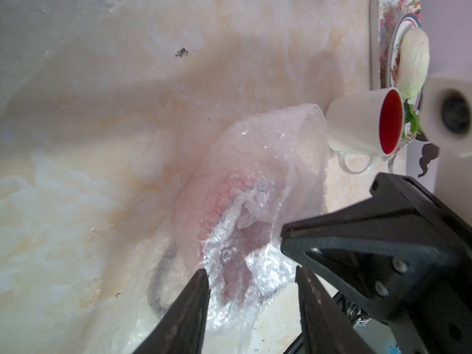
**Question:** To drag the white mug near <365, 117> away from the centre of the photo, which way should it be pulled, left or right?
**Answer:** right

**Question:** After mirroring the image top-to-bottom, on which side of the gripper, right or left, would the white mug near <365, 117> sit?
**Answer:** right

